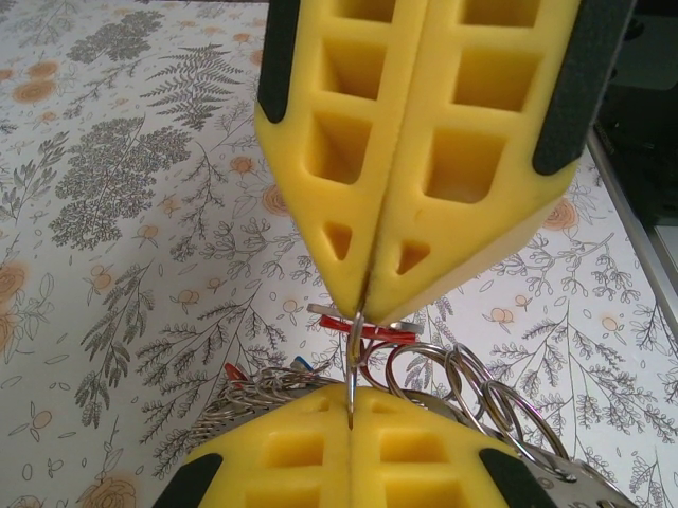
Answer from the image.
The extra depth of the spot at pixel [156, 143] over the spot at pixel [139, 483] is 0.16 metres.
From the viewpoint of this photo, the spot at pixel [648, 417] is 0.22 metres away.
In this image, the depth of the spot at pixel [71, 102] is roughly 0.40 metres.
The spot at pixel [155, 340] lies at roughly 0.25 metres from the camera.
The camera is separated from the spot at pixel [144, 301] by 0.27 metres.
